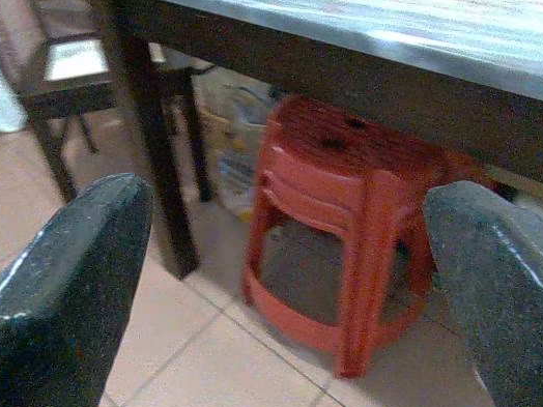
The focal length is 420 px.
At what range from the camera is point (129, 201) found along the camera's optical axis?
0.086 m

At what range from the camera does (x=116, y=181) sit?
0.299 ft

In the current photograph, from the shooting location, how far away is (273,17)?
363mm

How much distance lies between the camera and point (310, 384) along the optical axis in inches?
33.99

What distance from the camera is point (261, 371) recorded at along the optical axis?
88.4 cm

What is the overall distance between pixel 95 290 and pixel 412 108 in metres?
0.335

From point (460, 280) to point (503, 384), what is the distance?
2.0 centimetres

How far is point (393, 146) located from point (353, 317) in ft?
0.984

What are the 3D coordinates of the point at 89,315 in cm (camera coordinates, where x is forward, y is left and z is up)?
(6.8, 2.9, -1.8)

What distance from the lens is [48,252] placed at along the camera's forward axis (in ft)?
0.217

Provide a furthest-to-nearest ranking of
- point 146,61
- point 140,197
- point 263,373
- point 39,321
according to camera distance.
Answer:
point 263,373 > point 146,61 > point 140,197 > point 39,321

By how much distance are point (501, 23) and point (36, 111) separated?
3.014ft

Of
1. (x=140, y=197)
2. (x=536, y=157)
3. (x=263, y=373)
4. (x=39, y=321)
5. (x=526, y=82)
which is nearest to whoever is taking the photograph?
(x=39, y=321)

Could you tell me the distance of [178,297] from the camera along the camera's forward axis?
39.80 inches

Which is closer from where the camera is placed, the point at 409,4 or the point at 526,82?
the point at 526,82

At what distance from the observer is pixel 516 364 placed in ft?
0.231

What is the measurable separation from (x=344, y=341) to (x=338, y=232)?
0.249 metres

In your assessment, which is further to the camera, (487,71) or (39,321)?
(487,71)

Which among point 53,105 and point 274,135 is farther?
point 53,105

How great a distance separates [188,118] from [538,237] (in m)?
1.038

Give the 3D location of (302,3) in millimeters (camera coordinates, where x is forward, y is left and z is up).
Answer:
(367, -27, 178)

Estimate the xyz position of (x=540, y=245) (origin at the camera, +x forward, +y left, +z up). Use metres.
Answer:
(0.069, -0.044, -0.007)

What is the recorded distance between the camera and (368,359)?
0.820m
